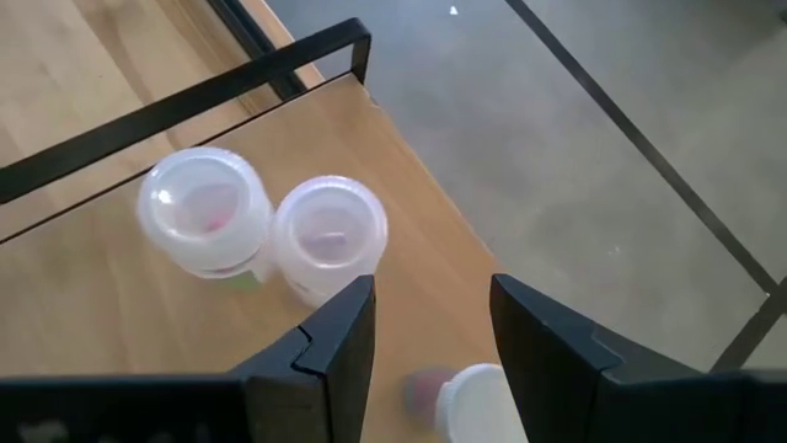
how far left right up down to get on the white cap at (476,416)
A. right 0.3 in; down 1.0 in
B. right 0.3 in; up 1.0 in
A
